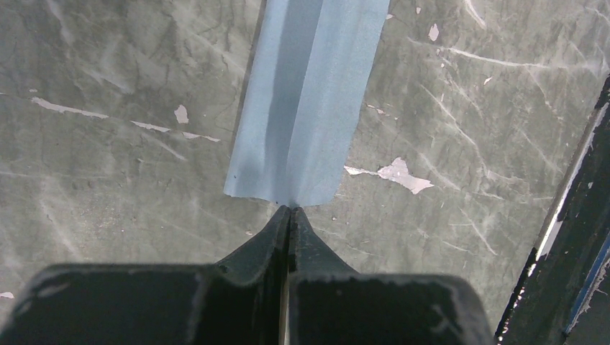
Q1. Depth to the point at 62,75, please. Give it in cm. A rough figure will do. Tell me briefly.
A1. Looks like 14 centimeters.

Q2. the depth at the point at 29,68? Give it in cm. A rough figure will do. Tell me briefly.
A2. Looks like 14 centimeters.

Q3. How far into the scene is the point at 285,172, counting from the camera? Give it in cm. A rough figure will do. Answer in a sentence.
A3. The point at 285,172 sits about 17 centimeters away.

Q4. More than 4 centimeters between the camera and the point at 293,264?
A4. yes

Q5. Tell me the distance between the point at 204,187 and the point at 29,68. Give it in cm. A rough figure will do. Tell me briefly.
A5. 9 centimeters

Q6. Verify: the point at 501,146 has smaller depth from the camera than the point at 290,191.
A6. no

Q7. how far apart the point at 501,146 and the point at 285,172
Give it in cm. A rough figure will do. Tell me briefly.
A7. Roughly 14 centimeters in a straight line.

Q8. Camera distance of the point at 204,187? Give it in cm. A rough figure will do. Answer in a sentence.
A8. The point at 204,187 sits about 17 centimeters away.

